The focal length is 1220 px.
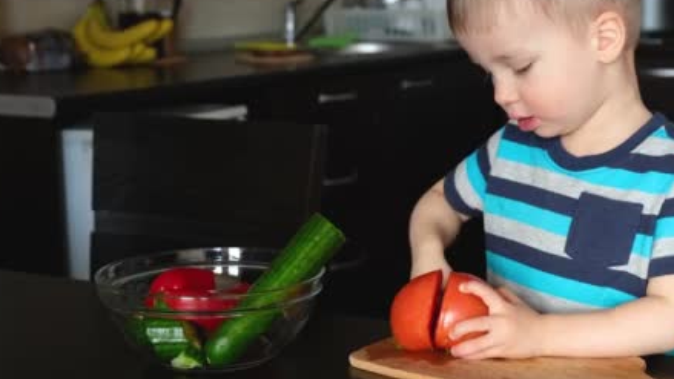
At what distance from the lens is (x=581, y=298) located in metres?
1.23

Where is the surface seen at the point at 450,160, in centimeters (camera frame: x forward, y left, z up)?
(362, -34, 9)

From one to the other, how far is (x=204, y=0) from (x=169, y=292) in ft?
9.03

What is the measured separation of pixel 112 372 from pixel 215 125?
0.61 metres

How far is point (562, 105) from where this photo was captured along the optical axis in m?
1.16

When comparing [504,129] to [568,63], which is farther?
[504,129]

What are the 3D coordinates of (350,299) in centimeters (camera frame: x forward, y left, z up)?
(306, -3, -28)

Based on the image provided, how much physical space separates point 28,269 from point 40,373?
1.41m

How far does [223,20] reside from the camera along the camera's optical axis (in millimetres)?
3763

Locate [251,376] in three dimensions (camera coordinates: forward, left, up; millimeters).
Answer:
(966, 68, -148)

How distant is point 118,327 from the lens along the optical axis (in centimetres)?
100

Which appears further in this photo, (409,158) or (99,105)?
(409,158)

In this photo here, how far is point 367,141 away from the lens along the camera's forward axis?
3.19 metres

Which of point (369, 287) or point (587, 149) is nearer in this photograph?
point (587, 149)

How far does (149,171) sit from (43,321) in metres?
0.51

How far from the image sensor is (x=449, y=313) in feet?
3.30

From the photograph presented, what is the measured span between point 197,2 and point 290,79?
88cm

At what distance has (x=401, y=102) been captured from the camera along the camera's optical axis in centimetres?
333

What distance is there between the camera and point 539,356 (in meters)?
0.99

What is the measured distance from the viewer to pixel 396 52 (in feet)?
11.1

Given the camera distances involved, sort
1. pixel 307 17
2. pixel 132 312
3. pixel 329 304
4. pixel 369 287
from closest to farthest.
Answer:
pixel 132 312 < pixel 329 304 < pixel 369 287 < pixel 307 17

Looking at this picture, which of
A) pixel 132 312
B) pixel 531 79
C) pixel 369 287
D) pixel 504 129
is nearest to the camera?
pixel 132 312

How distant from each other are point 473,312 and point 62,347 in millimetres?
350
